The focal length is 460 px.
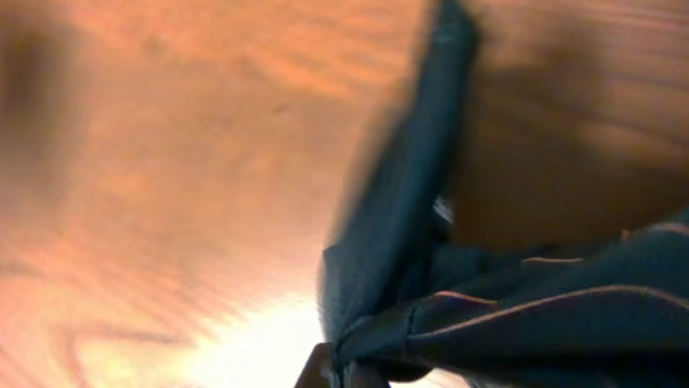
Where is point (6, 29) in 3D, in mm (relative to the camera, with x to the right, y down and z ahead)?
(-285, -139, 384)

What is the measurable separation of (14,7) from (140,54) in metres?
0.146

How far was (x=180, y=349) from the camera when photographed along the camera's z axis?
290 millimetres

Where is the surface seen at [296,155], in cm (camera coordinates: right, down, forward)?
(-3.0, -2.4, 29.1)

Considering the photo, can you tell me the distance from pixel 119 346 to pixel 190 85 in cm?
18.4

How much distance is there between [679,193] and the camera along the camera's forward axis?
23.0 centimetres

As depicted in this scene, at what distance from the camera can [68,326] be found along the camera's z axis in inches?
12.45

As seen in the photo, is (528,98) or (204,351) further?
(204,351)

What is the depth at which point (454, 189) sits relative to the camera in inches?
10.26

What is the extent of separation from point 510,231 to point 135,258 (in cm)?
24.2

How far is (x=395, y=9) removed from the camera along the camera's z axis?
0.289 metres

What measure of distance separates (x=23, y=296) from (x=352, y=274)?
25.4 cm

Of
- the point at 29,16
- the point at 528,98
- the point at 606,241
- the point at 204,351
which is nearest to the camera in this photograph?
the point at 606,241

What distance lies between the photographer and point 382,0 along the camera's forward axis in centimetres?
29.3

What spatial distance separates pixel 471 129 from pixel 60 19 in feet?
1.103

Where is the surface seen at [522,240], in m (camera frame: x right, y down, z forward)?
(0.096, 0.025, 0.246)

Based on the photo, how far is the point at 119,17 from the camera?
352mm

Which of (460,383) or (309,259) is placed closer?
(460,383)

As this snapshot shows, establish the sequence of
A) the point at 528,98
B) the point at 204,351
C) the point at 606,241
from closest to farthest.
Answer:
the point at 606,241 → the point at 528,98 → the point at 204,351

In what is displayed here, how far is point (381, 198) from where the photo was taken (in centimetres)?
27.0

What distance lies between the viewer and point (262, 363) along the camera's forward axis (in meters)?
0.273

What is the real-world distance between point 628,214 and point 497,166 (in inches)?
2.72

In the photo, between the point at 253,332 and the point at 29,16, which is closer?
the point at 253,332
